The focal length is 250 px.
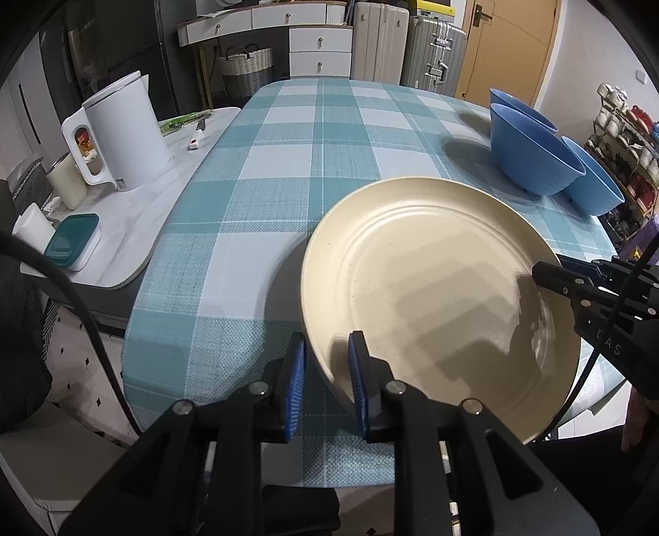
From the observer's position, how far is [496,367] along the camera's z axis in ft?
0.42

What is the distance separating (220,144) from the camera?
28.6cm

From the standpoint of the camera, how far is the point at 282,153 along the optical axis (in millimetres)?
269

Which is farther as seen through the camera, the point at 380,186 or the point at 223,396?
the point at 380,186

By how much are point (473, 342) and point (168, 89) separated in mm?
1824

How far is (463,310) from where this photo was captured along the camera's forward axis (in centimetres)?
15.3

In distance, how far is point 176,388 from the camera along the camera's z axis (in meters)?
0.13

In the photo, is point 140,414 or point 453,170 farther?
point 453,170

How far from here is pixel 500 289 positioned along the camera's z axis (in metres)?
0.16

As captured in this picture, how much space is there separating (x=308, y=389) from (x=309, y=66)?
1.55m

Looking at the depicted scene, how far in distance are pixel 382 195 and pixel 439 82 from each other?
1523mm

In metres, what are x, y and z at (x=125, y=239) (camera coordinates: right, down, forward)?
(-0.323, -0.055, 0.308)

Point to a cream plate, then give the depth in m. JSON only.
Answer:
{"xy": [433, 297], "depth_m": 0.158}

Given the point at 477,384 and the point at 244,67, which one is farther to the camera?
the point at 244,67

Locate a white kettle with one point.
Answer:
[123, 132]

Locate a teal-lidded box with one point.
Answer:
(72, 238)

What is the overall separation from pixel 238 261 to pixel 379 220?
112 millimetres

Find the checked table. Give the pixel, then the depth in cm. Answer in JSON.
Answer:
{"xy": [288, 164], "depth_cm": 25.6}

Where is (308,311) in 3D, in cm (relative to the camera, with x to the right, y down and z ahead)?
(-0.9, 1.8, 12.4)

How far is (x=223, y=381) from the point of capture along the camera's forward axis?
0.448ft

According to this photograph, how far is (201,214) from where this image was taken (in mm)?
212
